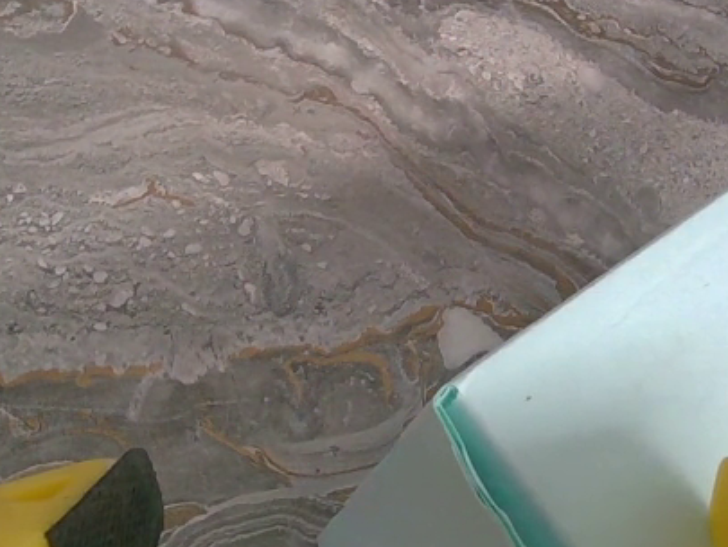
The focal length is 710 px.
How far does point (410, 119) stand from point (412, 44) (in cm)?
3.3

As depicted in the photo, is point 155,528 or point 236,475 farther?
point 236,475

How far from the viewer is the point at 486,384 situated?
0.094m

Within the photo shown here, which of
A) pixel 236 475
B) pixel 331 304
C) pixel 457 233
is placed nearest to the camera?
pixel 236 475

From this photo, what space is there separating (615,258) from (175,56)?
0.522 ft

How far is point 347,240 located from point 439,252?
0.096ft

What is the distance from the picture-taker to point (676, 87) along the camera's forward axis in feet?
0.929

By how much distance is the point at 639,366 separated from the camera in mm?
101

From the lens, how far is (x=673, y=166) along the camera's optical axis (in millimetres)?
264

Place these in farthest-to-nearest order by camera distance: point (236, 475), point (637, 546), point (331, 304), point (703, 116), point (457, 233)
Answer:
point (703, 116) → point (457, 233) → point (331, 304) → point (236, 475) → point (637, 546)

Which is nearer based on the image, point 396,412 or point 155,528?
point 155,528

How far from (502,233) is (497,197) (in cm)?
1.3

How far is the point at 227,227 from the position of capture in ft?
0.664

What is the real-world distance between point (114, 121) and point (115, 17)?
3.8 centimetres

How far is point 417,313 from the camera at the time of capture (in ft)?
0.685

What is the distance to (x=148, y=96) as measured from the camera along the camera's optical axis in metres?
0.211

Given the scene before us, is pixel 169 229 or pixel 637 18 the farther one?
pixel 637 18

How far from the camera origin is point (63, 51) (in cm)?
20.9

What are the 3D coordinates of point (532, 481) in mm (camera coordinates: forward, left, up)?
(90, -22, -26)

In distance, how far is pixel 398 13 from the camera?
0.253m

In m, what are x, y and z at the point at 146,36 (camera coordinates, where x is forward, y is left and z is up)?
(0.219, 0.067, 0.073)

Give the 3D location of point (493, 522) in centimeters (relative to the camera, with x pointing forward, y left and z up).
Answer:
(9.1, -1.7, -3.2)

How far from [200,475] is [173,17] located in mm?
140
